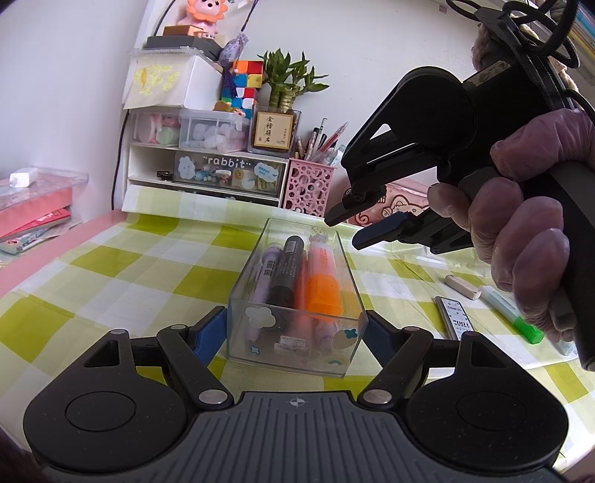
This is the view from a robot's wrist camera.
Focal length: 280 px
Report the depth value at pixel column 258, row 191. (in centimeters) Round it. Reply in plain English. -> Its depth is about 34 centimeters.
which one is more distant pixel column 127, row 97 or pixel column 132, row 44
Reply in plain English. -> pixel column 132, row 44
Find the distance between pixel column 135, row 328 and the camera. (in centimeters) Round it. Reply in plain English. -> Estimated at 15 centimeters.
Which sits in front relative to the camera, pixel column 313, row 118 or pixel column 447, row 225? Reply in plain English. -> Pixel column 447, row 225.
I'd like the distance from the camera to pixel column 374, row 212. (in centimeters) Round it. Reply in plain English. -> Roughly 42 centimeters.
